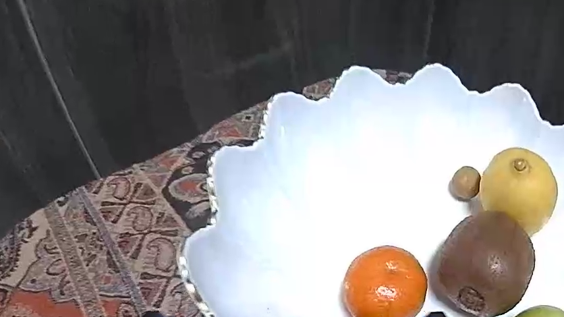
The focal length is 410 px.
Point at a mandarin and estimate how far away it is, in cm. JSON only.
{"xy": [385, 287], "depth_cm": 20.1}
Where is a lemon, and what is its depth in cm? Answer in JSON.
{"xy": [519, 189], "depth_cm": 21.2}
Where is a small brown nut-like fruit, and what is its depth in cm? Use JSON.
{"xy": [465, 183], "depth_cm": 26.3}
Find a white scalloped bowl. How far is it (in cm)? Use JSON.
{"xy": [298, 172], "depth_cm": 25.4}
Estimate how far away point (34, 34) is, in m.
0.24
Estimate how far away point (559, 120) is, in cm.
37.3
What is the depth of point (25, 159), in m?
0.30
